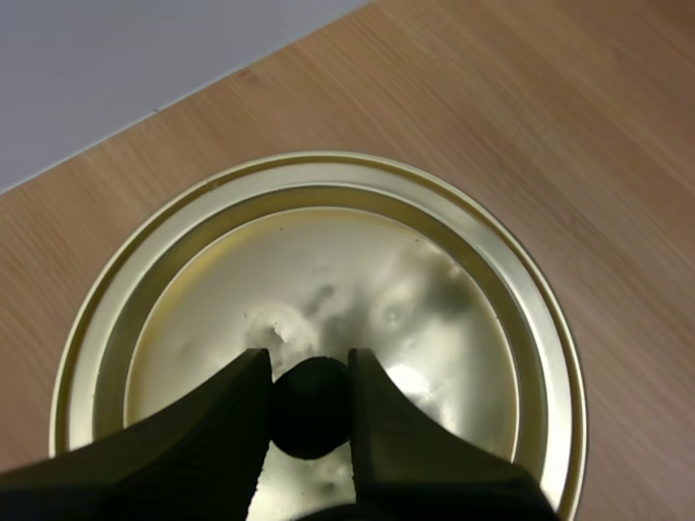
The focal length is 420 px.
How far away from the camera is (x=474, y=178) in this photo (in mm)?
315

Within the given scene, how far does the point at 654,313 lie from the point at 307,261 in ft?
0.805

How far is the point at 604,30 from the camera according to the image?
0.375 meters

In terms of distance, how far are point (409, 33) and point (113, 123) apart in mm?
246

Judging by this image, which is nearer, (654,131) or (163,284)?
(163,284)

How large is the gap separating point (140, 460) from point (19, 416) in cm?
24.8

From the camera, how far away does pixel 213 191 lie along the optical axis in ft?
0.696

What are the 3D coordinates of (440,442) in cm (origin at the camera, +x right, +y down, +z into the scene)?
(1.3, 2.9, 6.6)

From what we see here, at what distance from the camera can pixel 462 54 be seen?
35.3 centimetres

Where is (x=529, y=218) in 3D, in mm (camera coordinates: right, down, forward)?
(127, -30, 308)

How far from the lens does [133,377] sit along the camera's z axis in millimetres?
201

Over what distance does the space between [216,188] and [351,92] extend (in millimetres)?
167

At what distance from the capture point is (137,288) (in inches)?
7.74

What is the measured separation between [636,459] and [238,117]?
355mm

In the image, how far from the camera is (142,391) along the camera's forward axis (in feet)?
0.658

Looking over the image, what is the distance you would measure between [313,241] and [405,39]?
0.228 m

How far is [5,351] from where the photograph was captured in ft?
0.826

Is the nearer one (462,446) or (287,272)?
(462,446)

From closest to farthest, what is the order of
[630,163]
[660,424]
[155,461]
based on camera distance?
[155,461] < [660,424] < [630,163]

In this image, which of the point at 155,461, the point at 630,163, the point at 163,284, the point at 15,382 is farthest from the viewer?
the point at 630,163

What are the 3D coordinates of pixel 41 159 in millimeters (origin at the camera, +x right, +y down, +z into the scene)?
(-217, -70, 289)

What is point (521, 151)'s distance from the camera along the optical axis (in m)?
0.326

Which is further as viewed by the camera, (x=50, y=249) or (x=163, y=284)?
(x=50, y=249)
